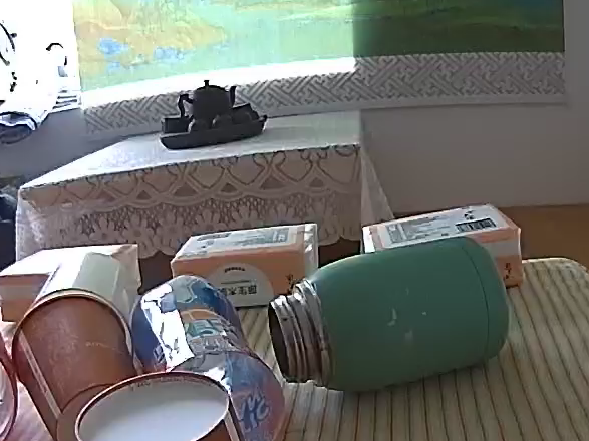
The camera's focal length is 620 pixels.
- From the middle of the image, which direction, left or right, should a sideways sweep go so that it meets the green flask on its way to the border?
- right
- To centre the green flask in the shot, which way should the camera pan, left or right?
- right
